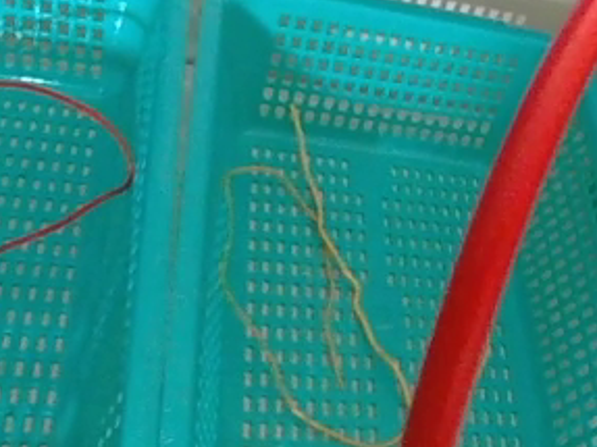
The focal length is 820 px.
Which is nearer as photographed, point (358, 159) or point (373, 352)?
point (373, 352)

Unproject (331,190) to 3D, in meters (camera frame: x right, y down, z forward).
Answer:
(0.023, -0.023, 0.555)

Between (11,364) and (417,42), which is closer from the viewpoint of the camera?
(11,364)

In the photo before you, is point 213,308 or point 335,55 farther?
point 335,55

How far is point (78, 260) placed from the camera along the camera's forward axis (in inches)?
19.13

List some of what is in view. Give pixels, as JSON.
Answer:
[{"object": "yellow-tan cable", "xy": [356, 294]}]

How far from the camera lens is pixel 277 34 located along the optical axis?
0.52 metres

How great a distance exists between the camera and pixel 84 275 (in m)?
0.48

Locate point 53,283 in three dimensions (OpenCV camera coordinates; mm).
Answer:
(-138, 34, 475)

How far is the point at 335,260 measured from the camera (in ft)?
1.71

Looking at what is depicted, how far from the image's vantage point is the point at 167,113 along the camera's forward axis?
1.411ft

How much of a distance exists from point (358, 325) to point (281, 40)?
0.19 metres

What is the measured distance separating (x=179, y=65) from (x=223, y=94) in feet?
0.26

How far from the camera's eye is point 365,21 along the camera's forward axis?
0.52 m

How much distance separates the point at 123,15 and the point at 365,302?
0.23 m

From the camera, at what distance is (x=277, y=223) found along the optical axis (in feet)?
1.74

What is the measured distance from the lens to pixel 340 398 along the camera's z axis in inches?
18.45

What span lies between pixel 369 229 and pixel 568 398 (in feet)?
0.54
